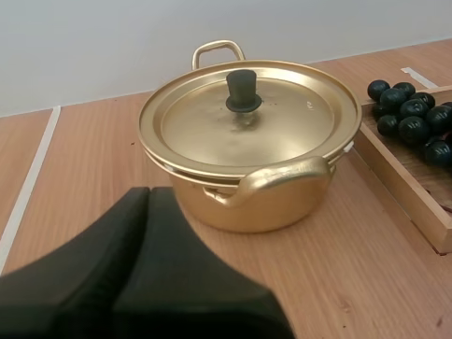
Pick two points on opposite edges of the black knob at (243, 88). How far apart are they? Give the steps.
Real span ≈ 3.3 cm
Edge pixels: (243, 69), (243, 112)
Span in pixels = 112 - 69 = 43 px
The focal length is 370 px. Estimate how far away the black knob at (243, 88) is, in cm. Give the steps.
Distance from the camera = focal length · real span / span in pixels = 370 · 3.3 / 43 = 28.4 cm
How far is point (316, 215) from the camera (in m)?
0.28
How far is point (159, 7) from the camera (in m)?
0.44
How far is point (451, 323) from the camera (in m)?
0.20
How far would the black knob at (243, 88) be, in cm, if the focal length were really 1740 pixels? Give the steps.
Distance from the camera = focal length · real span / span in pixels = 1740 · 3.3 / 43 = 133.5 cm
